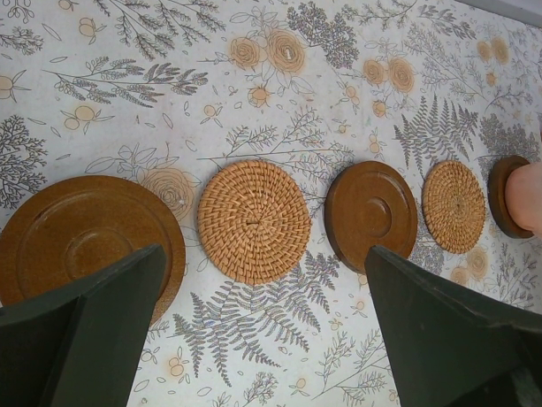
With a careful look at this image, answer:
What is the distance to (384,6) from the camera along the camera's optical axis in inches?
14.98

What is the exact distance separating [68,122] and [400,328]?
0.761ft

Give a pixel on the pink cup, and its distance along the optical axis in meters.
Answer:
(531,195), 0.396 meters

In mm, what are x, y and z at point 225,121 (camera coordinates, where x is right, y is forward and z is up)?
(-37, 279, 66)

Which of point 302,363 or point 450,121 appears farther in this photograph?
point 450,121

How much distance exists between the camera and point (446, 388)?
8.3cm

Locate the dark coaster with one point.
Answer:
[85, 244]

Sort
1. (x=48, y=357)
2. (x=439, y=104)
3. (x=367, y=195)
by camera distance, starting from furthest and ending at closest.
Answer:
(x=439, y=104) > (x=367, y=195) > (x=48, y=357)

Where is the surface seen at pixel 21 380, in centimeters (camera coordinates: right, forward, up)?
(-4.8, 6.5, -3.4)

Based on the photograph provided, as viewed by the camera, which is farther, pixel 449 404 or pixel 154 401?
pixel 154 401

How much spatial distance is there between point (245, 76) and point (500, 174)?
0.345 metres

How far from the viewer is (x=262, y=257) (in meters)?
0.274

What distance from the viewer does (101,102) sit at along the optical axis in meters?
0.238

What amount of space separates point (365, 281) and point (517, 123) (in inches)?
13.95

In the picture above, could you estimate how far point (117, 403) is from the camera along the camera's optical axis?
105mm

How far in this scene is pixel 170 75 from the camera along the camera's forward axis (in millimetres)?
263

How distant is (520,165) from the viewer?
0.448 meters

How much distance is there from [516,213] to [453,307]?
1.382 ft

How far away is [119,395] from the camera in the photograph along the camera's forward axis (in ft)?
0.351
